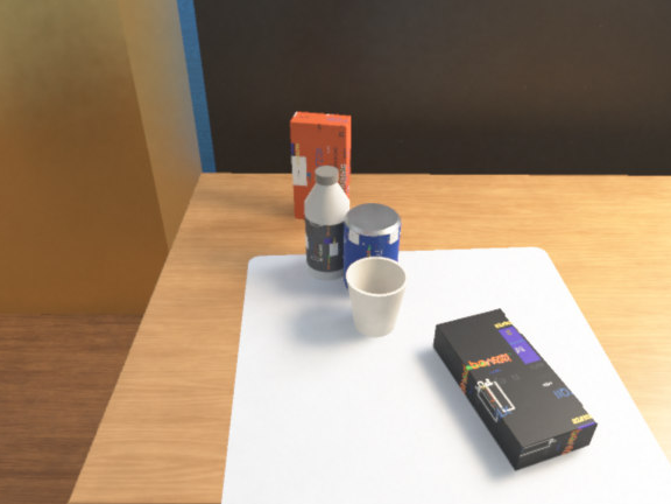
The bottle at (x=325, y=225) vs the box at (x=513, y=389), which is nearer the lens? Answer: box
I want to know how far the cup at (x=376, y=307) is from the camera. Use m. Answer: 0.688
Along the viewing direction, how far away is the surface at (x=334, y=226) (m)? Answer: 0.767
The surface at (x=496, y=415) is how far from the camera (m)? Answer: 0.593
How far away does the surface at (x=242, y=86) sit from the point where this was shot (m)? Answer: 1.135
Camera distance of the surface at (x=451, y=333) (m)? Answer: 0.681
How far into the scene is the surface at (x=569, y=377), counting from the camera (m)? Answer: 0.677
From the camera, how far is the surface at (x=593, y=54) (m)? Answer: 1.090
